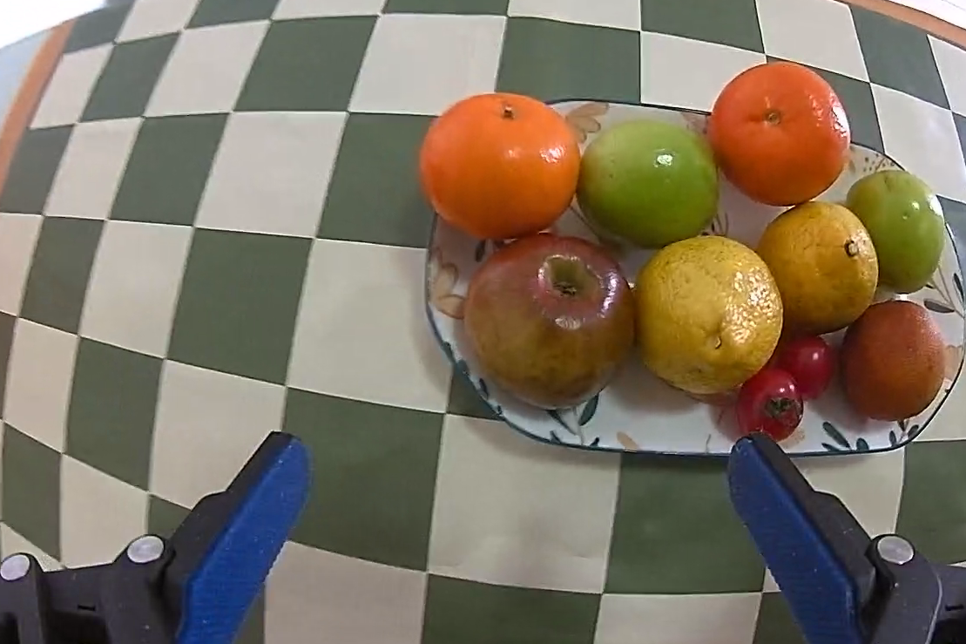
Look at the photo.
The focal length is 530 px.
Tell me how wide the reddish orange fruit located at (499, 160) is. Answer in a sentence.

It's about 60 mm across.

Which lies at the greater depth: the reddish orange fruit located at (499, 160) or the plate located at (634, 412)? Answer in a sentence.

The plate is further.

